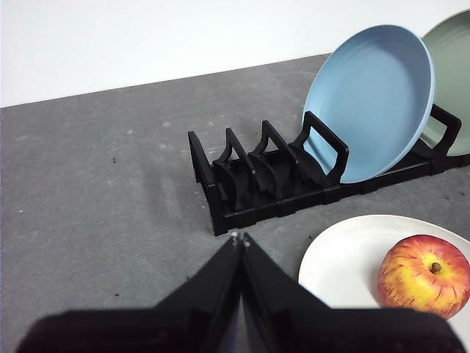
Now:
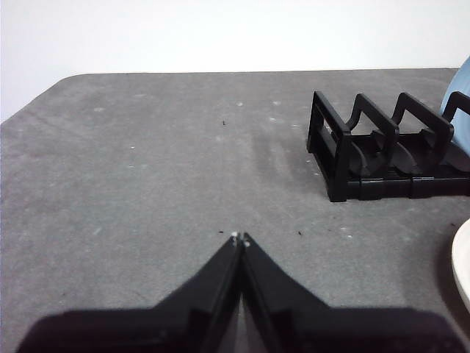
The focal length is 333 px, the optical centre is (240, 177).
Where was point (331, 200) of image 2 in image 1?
[215, 234]
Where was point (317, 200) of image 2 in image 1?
[203, 237]
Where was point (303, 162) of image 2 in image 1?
[192, 194]
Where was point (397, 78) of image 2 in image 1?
[277, 74]
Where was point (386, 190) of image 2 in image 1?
[258, 215]
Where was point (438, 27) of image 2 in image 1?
[307, 19]
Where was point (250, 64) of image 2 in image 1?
[137, 77]
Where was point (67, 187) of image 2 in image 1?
out of view
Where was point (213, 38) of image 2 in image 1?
[91, 58]
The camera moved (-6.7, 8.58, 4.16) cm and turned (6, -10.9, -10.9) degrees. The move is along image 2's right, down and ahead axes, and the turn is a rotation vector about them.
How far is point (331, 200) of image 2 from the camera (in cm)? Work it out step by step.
In image 1: (215, 234)
Lens distortion: small
Without the rotation = (215, 234) rotated by (-6, 10.9, 10.9) degrees = (264, 271)
Disparity in y = 271 - 200 = 71 px
Pixels from centre = 271 - 177 = 94 px
Depth = (focal length * move down - pixels from centre * move ahead) / disparity = (333 * 8.58 - 94 * 4.16) / 71 = (2857.14 - 391.04) / 71 = 2466.1 / 71 = 34.7 cm
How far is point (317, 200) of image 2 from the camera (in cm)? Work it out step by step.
In image 1: (203, 237)
Lens distortion: small
Without the rotation = (203, 237) rotated by (-6, 10.9, 10.9) degrees = (252, 271)
Disparity in y = 271 - 200 = 71 px
Pixels from centre = 271 - 177 = 94 px
Depth = (focal length * move down - pixels from centre * move ahead) / disparity = (333 * 8.58 - 94 * 4.16) / 71 = (2857.14 - 391.04) / 71 = 2466.1 / 71 = 34.7 cm
